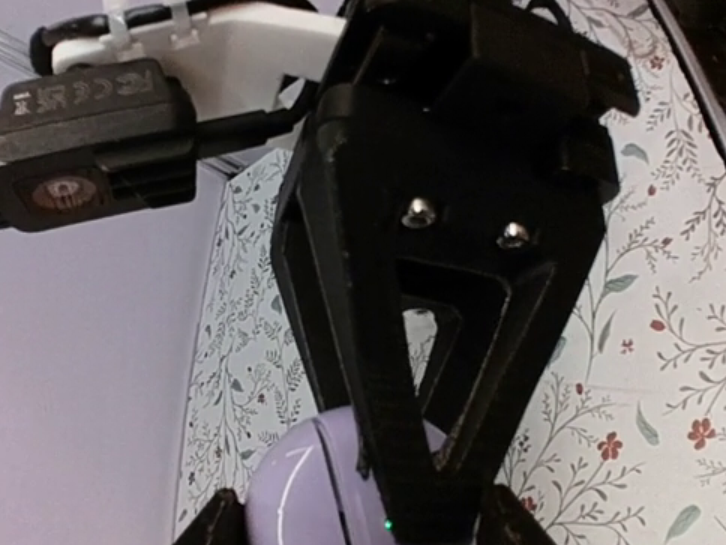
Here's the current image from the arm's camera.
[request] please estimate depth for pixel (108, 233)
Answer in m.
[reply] It's about 0.712 meters away.
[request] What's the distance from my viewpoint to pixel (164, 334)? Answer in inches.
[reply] Pixel (164, 334) sits about 29.0 inches away.
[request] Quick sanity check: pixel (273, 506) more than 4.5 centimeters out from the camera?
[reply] Yes
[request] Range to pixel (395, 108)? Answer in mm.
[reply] 94 millimeters or so.
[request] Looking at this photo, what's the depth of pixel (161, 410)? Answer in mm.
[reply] 698 millimeters or so.
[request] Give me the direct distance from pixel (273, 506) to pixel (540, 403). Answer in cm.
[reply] My estimate is 30.6 centimeters.
